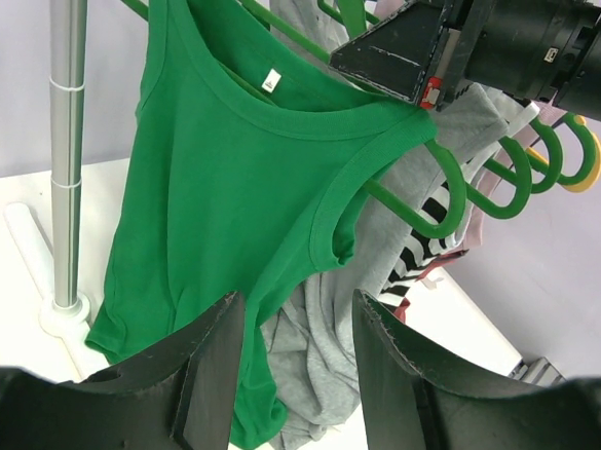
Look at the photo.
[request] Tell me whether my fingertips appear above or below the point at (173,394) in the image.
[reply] above
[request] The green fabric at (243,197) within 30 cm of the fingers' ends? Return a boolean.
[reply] true
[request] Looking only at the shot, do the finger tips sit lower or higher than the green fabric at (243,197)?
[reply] lower
